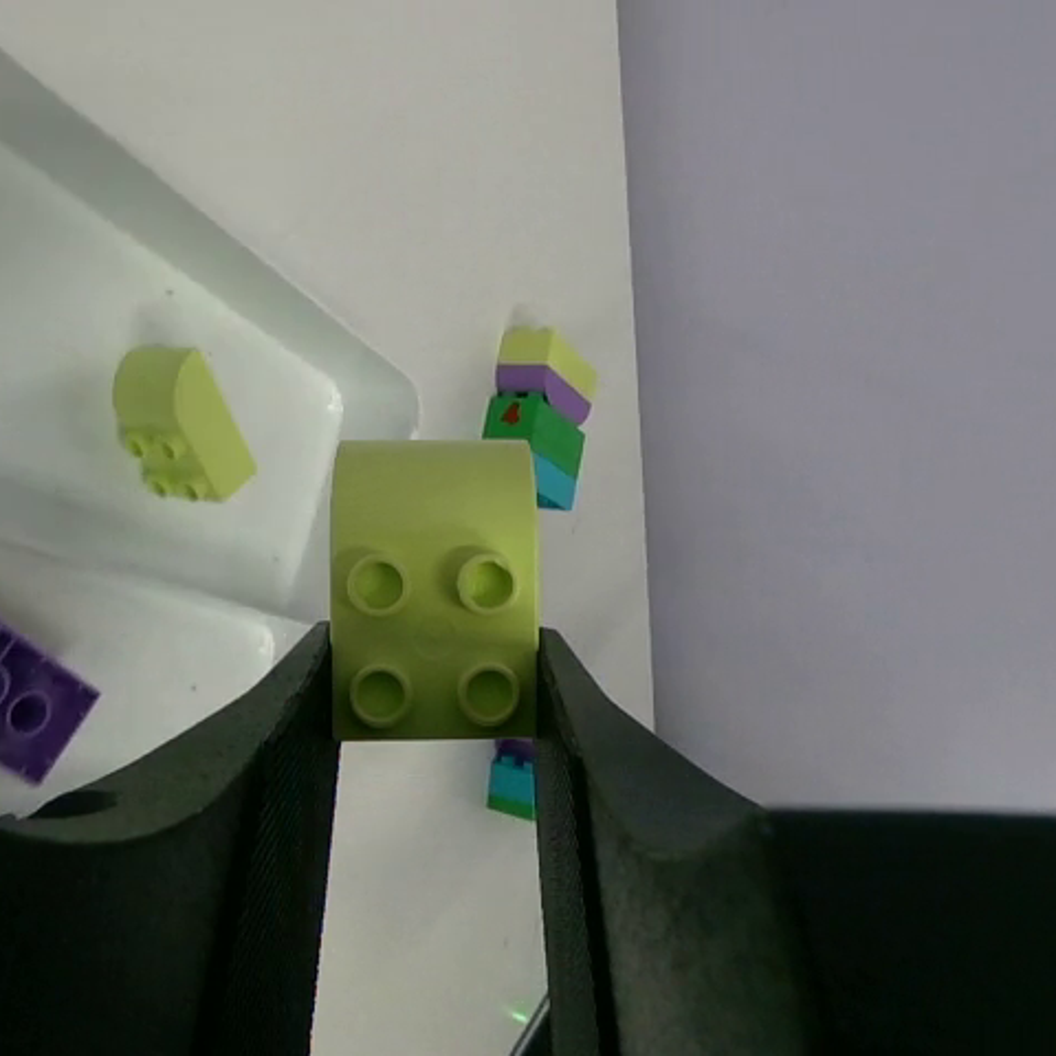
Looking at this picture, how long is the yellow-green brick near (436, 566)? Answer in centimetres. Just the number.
4.5

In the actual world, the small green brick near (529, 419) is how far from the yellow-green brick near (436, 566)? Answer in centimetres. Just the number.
35.0

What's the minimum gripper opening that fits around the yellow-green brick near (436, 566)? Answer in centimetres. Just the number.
3.1

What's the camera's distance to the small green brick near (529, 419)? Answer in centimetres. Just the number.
47.0

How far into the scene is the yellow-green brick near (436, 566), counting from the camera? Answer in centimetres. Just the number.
12.8

